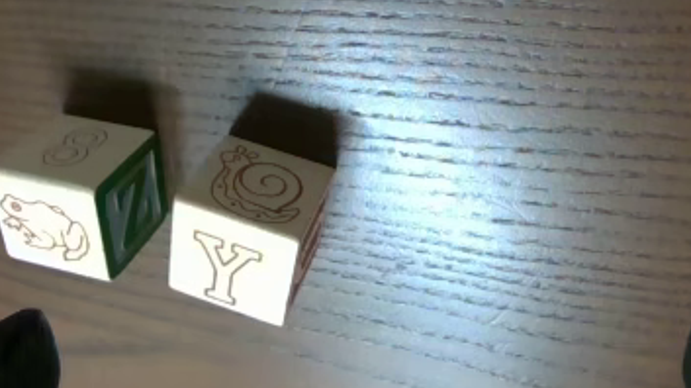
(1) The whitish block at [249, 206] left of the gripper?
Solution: Yes.
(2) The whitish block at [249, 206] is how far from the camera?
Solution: 14.2 cm.
